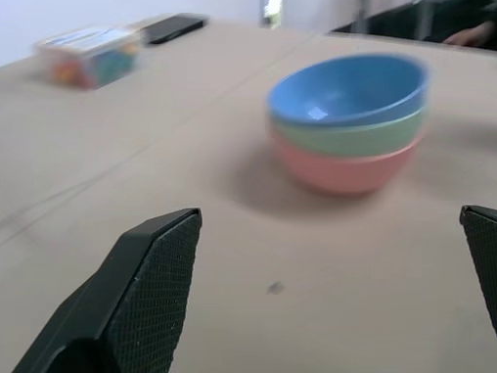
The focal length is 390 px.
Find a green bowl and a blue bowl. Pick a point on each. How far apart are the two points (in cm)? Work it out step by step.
Green bowl: pixel (382, 138), depth ≈ 28.8 cm
Blue bowl: pixel (310, 91), depth ≈ 38.4 cm
Difference across the image ≈ 7.7 cm
Depth difference = 38.4 − 28.8 = 9.6 cm
Total distance = √(difference across the image² + depth difference²) = √(7.7² + 9.6²) = 12.3 cm
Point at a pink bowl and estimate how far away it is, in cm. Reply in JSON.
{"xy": [353, 170], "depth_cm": 30.2}
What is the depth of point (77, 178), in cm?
38.2
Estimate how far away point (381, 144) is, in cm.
29.1
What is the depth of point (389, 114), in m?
0.281
